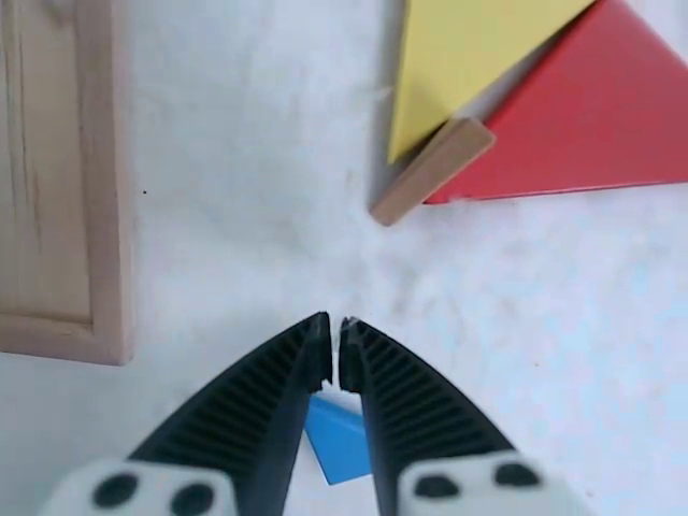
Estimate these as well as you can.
Estimate how far from the lens the counter at (247, 161) is. Roughly is fine. about 15 centimeters
Camera-to-yellow triangle at (473, 55) range? Roughly is fine. about 13 centimeters
So how far away from us is point (616, 444) in this picture? Roughly is fine. about 17 centimeters
How far does the camera sit from point (287, 372)? Roughly is fine. about 11 centimeters
